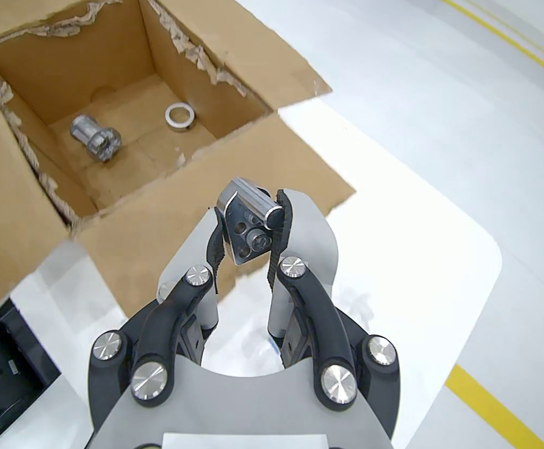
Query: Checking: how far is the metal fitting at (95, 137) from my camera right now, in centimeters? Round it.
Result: The camera is 37cm from the metal fitting at (95, 137).
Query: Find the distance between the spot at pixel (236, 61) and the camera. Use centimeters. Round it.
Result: The camera is 31cm from the spot at pixel (236, 61).
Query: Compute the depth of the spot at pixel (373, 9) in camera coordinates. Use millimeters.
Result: Roughly 1698mm from the viewpoint.
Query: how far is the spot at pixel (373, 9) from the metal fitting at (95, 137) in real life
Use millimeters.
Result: About 2156mm.
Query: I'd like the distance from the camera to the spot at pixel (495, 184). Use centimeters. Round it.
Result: The spot at pixel (495, 184) sits about 135cm away.
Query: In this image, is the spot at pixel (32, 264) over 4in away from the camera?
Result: yes
